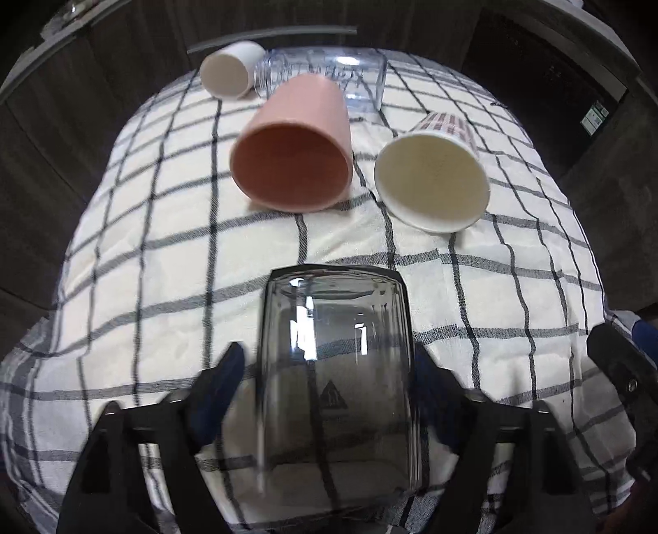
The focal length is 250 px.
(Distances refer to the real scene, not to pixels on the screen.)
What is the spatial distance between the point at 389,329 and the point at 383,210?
0.085 meters

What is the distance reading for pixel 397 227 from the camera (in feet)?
0.562

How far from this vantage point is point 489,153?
21.4 cm

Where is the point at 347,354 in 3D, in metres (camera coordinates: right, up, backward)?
(0.012, -0.043, -0.138)

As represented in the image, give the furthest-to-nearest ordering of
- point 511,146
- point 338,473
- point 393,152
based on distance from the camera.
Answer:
point 511,146, point 393,152, point 338,473

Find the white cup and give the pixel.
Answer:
(230,70)

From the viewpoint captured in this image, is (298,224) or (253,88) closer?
(298,224)

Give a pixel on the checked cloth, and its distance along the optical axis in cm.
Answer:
[165,255], 15.9 cm

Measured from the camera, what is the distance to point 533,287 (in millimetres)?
159

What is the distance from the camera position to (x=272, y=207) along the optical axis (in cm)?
16.9

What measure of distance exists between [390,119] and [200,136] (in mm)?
199

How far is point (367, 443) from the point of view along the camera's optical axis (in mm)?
121

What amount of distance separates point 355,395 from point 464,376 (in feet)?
0.236

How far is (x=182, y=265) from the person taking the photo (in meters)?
0.157

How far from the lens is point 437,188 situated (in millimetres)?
143

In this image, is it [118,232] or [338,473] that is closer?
[338,473]

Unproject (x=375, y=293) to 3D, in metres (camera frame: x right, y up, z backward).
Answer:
(0.027, -0.008, -0.139)

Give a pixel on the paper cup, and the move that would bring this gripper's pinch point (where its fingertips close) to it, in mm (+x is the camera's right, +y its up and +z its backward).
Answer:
(432, 181), offset (67, 96, -11)

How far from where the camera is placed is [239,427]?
122mm

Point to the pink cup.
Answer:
(294,148)

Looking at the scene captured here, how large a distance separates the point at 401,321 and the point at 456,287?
52 millimetres

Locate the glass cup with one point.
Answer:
(335,382)

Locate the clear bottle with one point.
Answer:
(329, 74)
